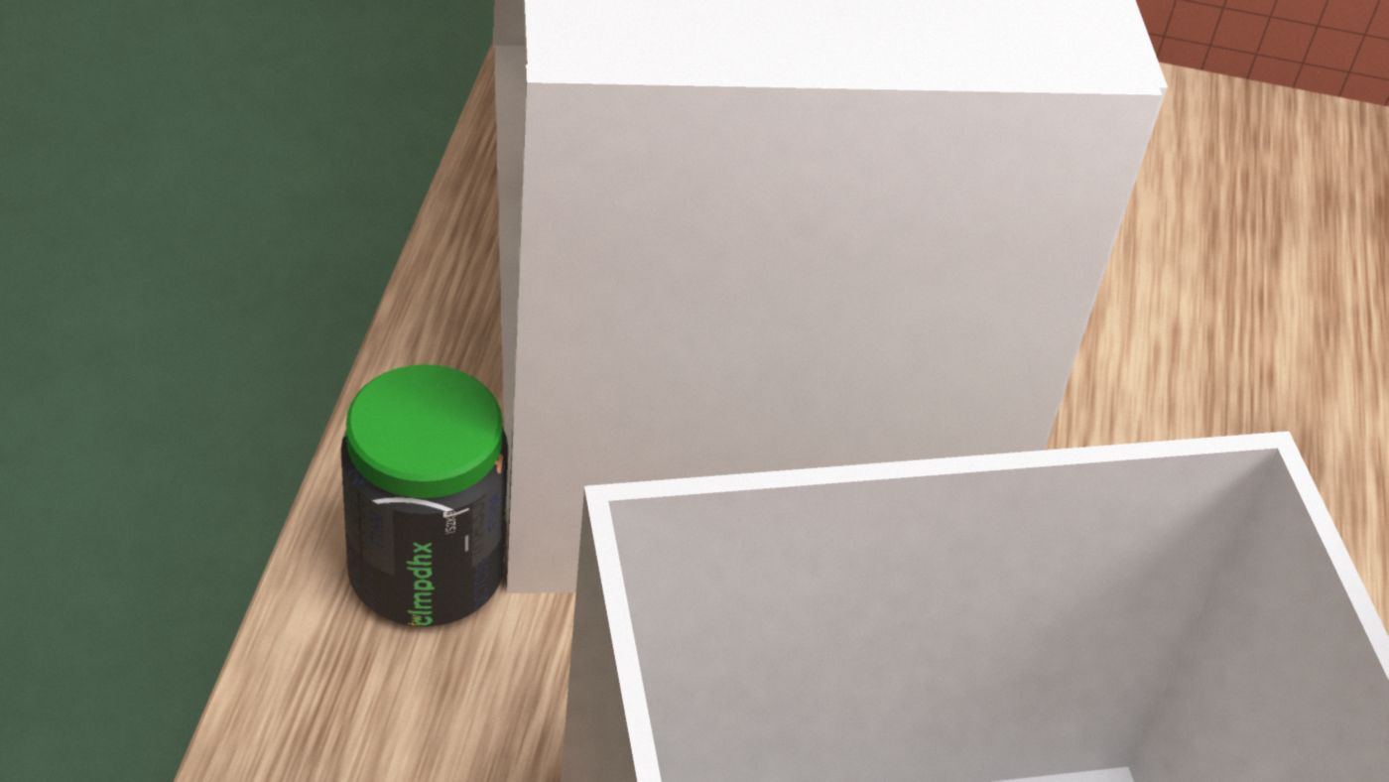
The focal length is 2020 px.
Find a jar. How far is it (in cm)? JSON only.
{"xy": [425, 494], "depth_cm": 84.1}
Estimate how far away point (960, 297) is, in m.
0.807
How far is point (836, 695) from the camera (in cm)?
80.6
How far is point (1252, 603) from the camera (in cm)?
76.2
